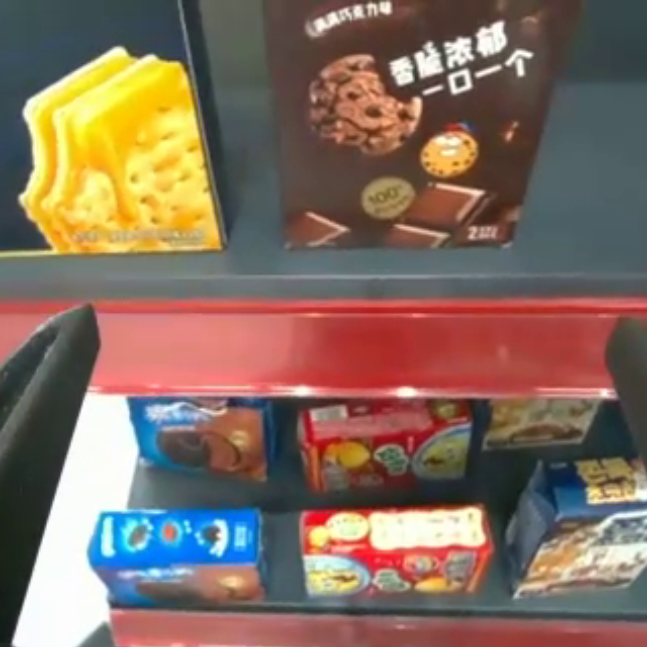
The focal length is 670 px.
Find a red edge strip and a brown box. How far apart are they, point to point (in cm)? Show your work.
Red edge strip: at (490, 637), depth ~ 53.1 cm
Brown box: at (409, 77), depth ~ 19.9 cm
Offset across the image ~ 32.6 cm
Depth offset = 53.1 - 19.9 = 33.2 cm
Total distance = sqrt(offset across the image**2 + depth offset**2) = sqrt(32.6**2 + 33.2**2) = 46.5 cm
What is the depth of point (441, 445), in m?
0.56
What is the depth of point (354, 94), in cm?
20.4
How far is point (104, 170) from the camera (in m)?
0.23
